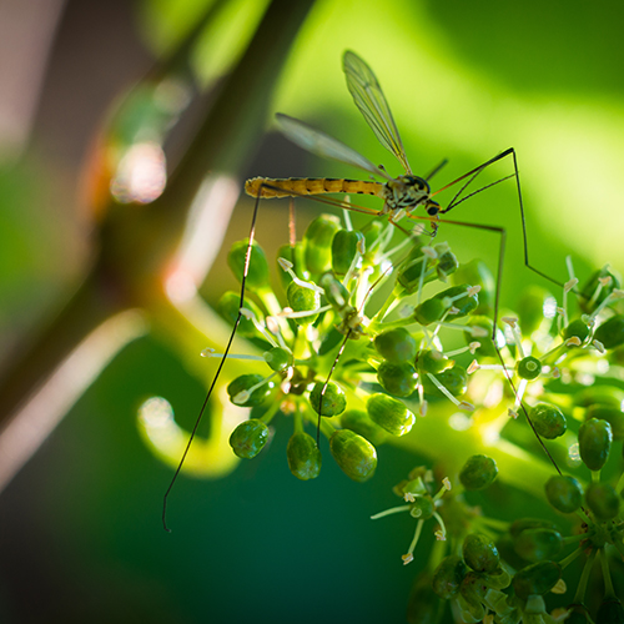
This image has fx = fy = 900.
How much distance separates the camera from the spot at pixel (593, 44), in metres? 0.082 metres
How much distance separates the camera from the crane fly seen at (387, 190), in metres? 0.069 metres
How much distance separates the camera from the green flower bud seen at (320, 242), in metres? 0.062 metres
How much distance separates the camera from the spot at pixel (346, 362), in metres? 0.060 metres
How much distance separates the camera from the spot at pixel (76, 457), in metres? 0.093 metres
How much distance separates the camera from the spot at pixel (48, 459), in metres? 0.095 metres
